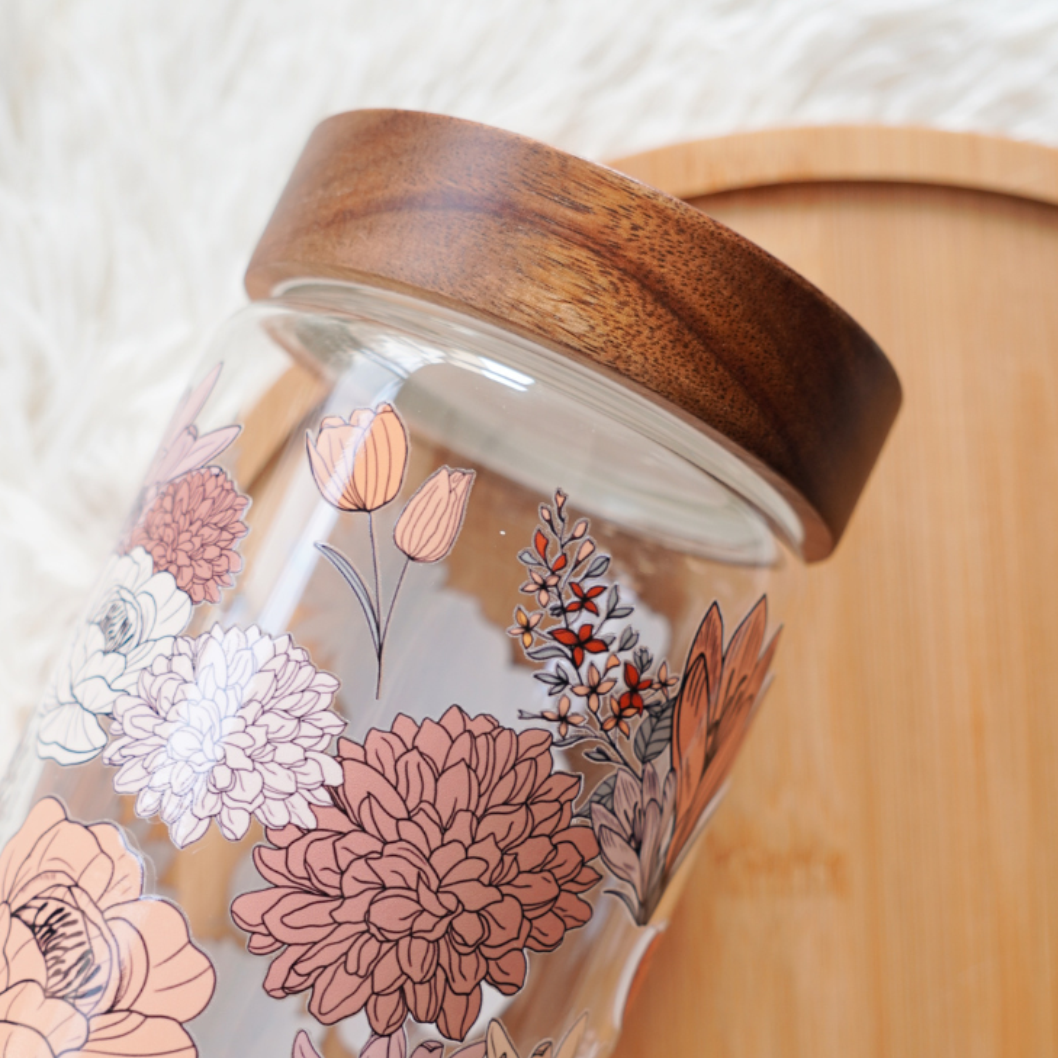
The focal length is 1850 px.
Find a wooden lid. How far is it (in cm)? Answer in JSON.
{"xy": [597, 285], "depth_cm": 22.3}
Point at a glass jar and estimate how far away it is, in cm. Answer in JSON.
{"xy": [392, 732], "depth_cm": 22.5}
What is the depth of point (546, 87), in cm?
30.9
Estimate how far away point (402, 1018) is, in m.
0.226
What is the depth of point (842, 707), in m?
0.290
